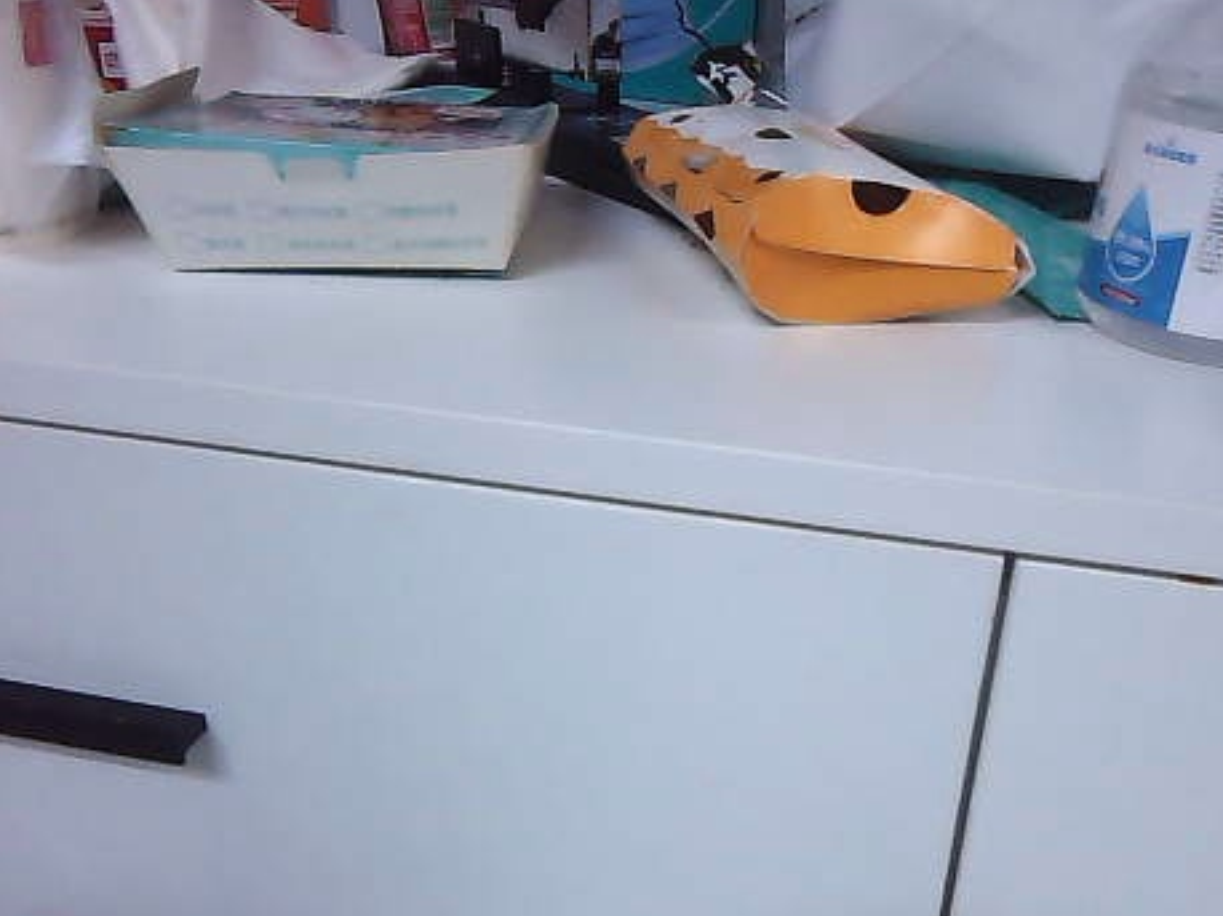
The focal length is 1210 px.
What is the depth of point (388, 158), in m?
0.37
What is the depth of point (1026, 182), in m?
0.50
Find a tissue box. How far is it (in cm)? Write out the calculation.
Position in the image: (329, 174)
Opposite edges: (116, 181), (540, 181)
Size in pixels = 540 - 116 = 424 px
Real size ~ 12.7 cm
Depth = focal length * real size / size in pixels = 1210 * 12.7 / 424 = 36.2 cm
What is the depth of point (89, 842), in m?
0.40
